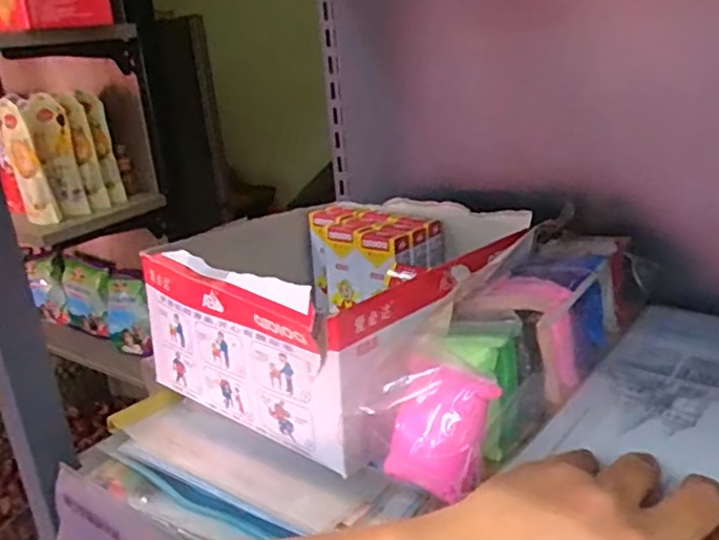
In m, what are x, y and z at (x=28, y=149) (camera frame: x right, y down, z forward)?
(-0.605, -0.220, 1.182)

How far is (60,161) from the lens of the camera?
122.9 cm

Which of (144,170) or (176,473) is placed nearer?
(176,473)

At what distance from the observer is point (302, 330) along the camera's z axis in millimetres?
333

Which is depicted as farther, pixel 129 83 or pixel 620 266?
pixel 129 83

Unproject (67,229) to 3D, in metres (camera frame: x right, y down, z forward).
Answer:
(-0.598, -0.083, 1.326)

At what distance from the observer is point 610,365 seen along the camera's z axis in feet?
1.422

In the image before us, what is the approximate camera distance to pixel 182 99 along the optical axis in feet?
4.866

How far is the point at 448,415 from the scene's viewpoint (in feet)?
1.121

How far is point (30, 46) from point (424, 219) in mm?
856

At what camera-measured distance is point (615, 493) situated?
0.262m

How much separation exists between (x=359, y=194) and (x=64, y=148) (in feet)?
2.658

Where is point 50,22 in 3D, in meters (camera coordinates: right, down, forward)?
(-0.515, -0.413, 1.079)

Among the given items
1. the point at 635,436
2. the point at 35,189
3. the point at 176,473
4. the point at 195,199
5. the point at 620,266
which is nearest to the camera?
the point at 635,436

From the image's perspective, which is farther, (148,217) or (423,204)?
(148,217)

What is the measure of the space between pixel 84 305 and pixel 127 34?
0.823 metres

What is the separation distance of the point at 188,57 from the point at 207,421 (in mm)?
1823

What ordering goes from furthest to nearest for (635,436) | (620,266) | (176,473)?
(620,266)
(176,473)
(635,436)

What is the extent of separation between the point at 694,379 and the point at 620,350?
51 millimetres

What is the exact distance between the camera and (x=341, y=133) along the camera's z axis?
658mm

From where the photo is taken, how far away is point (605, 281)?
479 millimetres

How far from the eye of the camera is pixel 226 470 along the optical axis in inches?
15.78

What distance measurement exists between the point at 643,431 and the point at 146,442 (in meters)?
0.305
